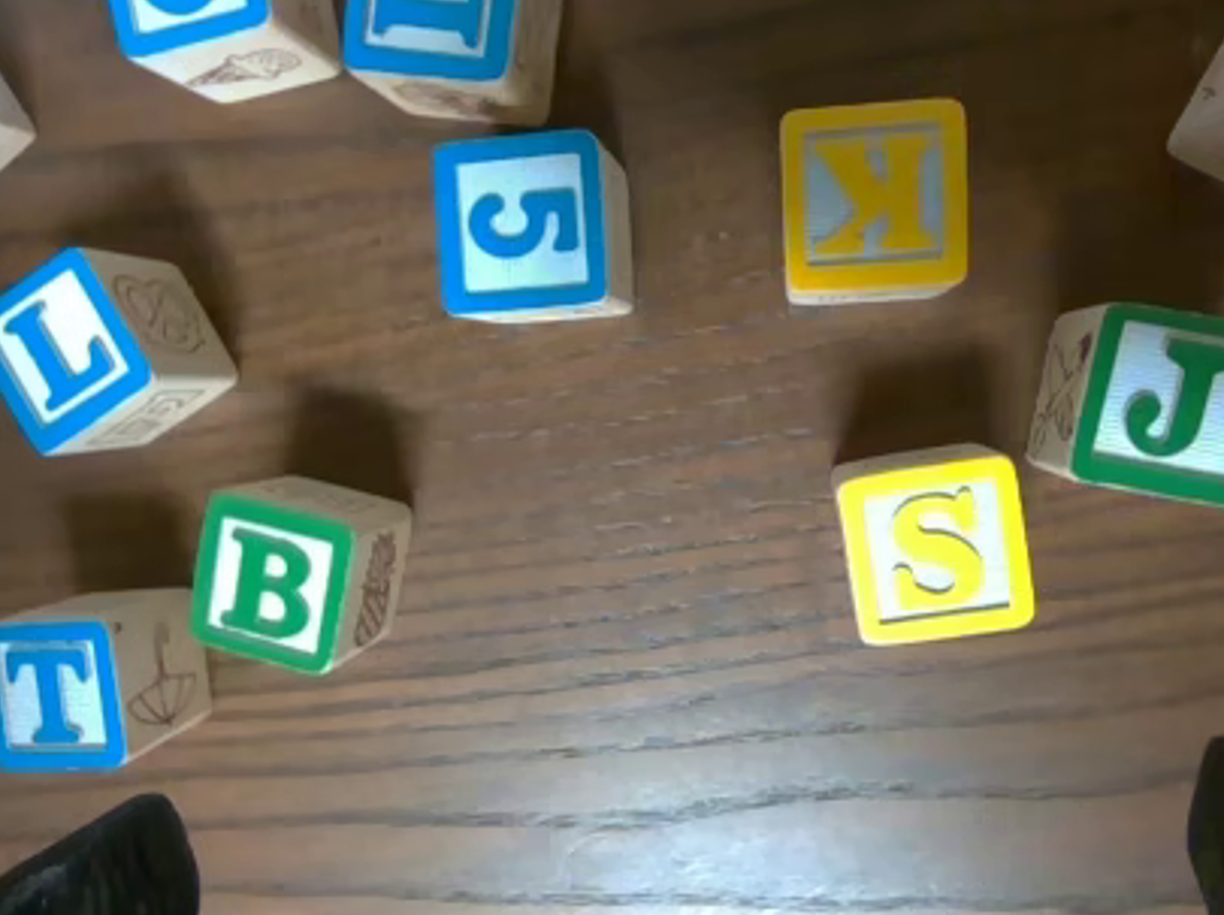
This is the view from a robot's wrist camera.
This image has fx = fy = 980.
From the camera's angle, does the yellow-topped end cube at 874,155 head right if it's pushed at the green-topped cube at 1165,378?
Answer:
Yes.
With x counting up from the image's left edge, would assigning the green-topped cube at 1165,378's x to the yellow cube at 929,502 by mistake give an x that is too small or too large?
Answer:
Too large.
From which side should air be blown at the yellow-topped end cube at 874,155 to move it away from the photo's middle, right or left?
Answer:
Left.
